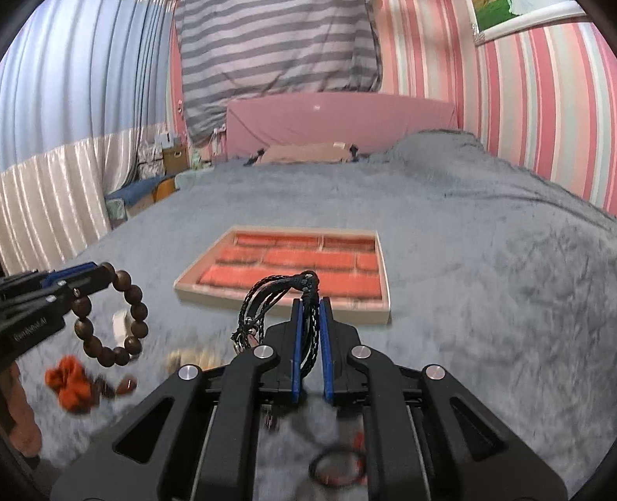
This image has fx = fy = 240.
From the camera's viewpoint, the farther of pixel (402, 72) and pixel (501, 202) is pixel (402, 72).
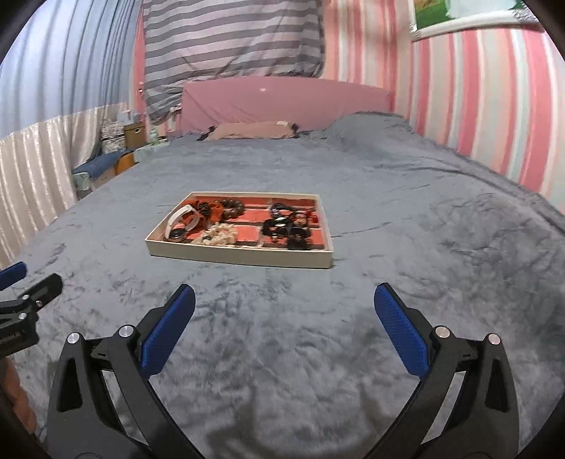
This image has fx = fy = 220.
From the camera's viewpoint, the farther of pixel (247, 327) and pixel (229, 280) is pixel (229, 280).
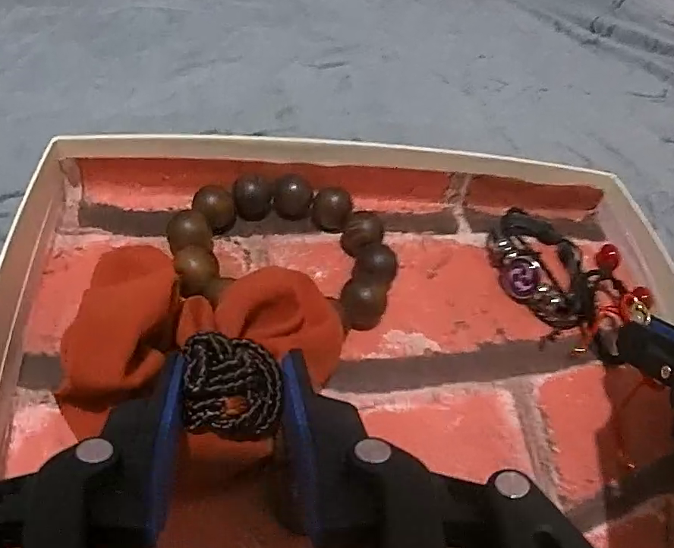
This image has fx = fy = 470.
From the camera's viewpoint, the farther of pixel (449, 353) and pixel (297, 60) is pixel (297, 60).
